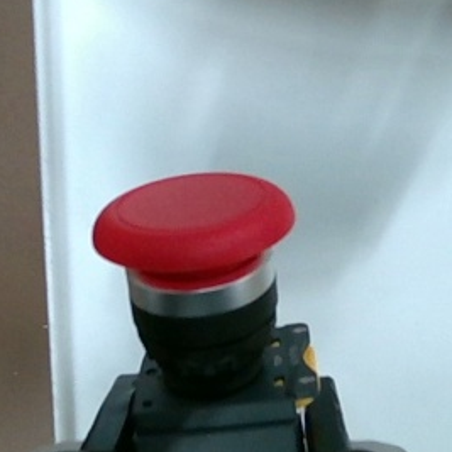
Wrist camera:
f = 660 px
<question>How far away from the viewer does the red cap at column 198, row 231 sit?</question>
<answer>123 millimeters.</answer>
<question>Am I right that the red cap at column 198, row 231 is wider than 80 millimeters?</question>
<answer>no</answer>
